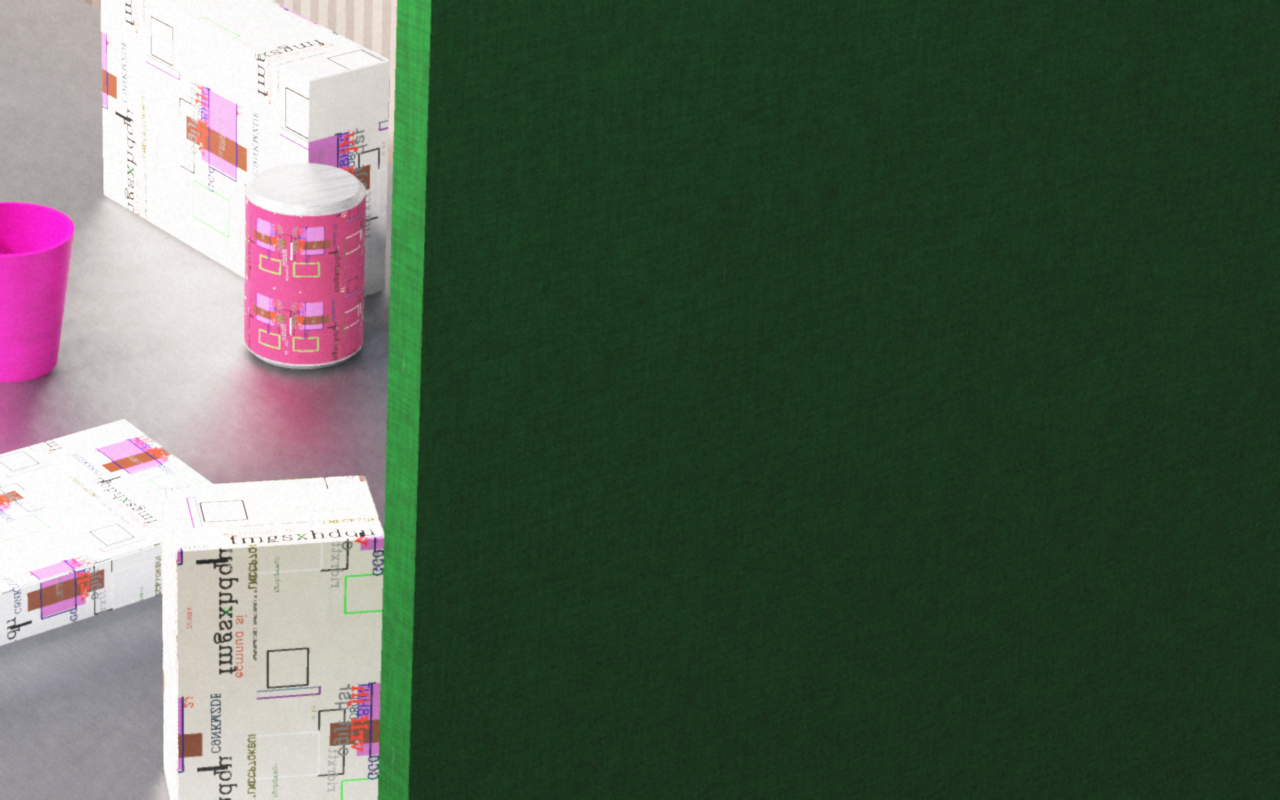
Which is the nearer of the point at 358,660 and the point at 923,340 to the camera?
the point at 923,340

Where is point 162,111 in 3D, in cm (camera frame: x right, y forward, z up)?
(-31.3, 231.6, 18.9)

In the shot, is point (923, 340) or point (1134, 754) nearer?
point (923, 340)

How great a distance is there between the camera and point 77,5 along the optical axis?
2719mm

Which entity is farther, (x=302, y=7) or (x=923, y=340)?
(x=302, y=7)

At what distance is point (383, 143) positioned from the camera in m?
2.24

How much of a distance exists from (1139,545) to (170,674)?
1.558 feet

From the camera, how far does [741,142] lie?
1.42 metres

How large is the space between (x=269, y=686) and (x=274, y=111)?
0.62m

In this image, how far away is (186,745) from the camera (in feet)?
5.56

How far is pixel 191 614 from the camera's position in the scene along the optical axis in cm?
166.3

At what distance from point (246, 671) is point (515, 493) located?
0.33 meters

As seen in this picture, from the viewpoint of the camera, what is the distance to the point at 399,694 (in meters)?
1.41

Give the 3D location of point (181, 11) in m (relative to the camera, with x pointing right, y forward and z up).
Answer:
(-0.295, 2.272, 0.250)

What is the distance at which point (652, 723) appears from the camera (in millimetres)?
1517

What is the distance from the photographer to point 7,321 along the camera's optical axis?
6.953 feet

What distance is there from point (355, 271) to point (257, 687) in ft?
1.72
